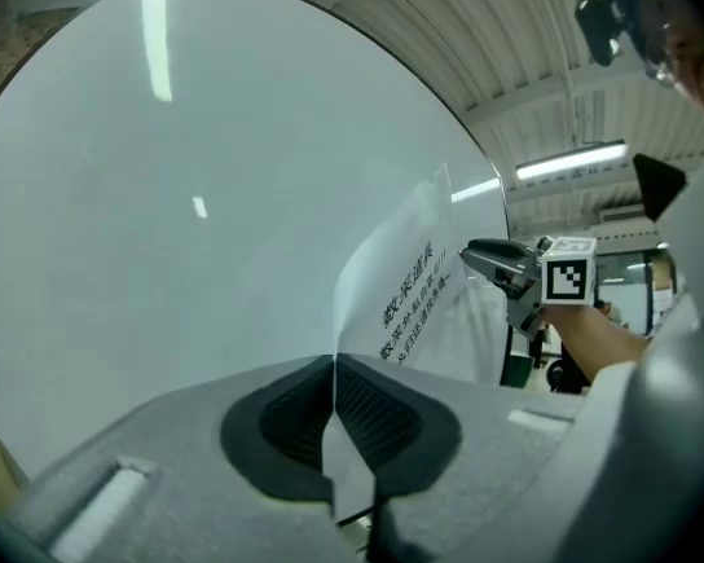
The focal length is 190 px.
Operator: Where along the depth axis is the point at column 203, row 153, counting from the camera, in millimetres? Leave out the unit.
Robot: 107
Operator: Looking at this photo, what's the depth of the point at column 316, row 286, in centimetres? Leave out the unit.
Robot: 16.6
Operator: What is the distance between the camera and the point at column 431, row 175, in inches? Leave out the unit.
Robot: 11.1
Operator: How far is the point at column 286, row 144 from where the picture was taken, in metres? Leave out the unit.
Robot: 0.147
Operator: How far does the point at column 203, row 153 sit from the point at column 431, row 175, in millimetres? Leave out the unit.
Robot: 310
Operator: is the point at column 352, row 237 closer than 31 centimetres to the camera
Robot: Yes.
